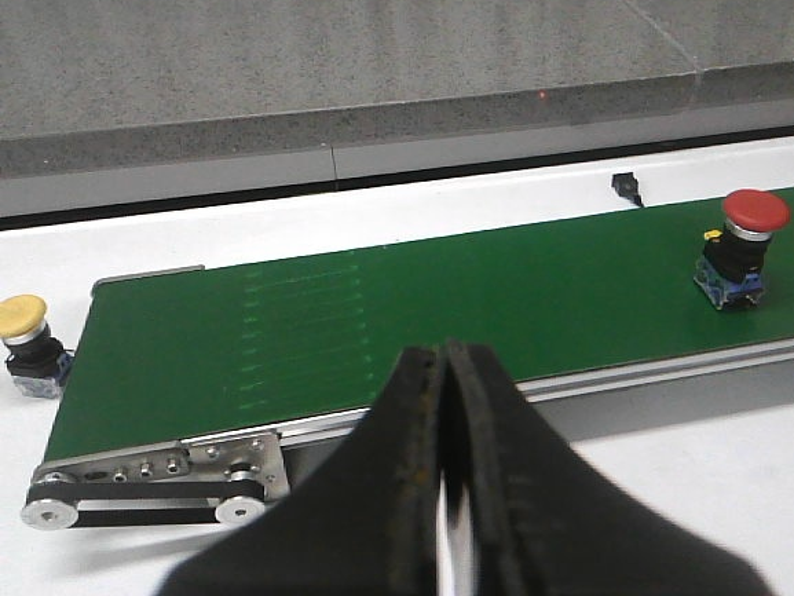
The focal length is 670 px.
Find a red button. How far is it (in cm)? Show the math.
Position in the image: (739, 249)
Edge pixels: (716, 309), (761, 190)
Size in pixels = sqrt((761 - 716)^2 + (309 - 190)^2) = 127 px
Physical size: about 8.1 cm
Distance = focal length * physical size / size in pixels = 670 * 8.1 / 127 = 42.7 cm
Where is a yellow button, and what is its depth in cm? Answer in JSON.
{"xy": [28, 344], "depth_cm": 46.3}
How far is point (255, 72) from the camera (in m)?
0.693
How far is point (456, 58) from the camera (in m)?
0.709
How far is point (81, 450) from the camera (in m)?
0.379
